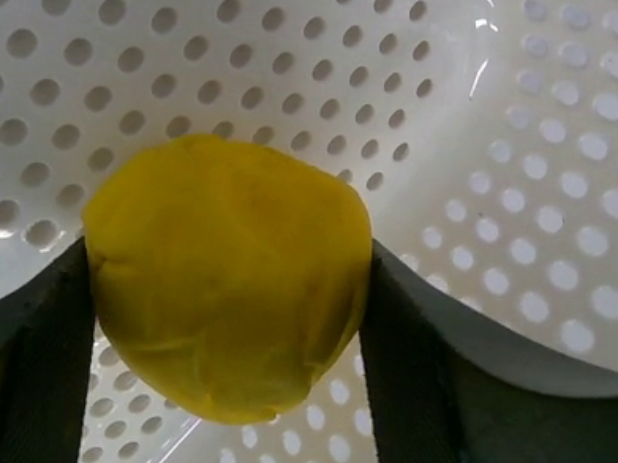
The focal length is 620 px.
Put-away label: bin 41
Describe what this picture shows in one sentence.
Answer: A rounded, slightly wrinkled yellow object sits between dark gripper fingers, with a white surface full of holes behind it.
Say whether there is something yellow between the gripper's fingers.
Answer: Yes, there is
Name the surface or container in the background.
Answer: A white perforated basket
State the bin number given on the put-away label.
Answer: Bin 41
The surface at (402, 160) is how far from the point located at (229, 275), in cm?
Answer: 9.4 centimetres
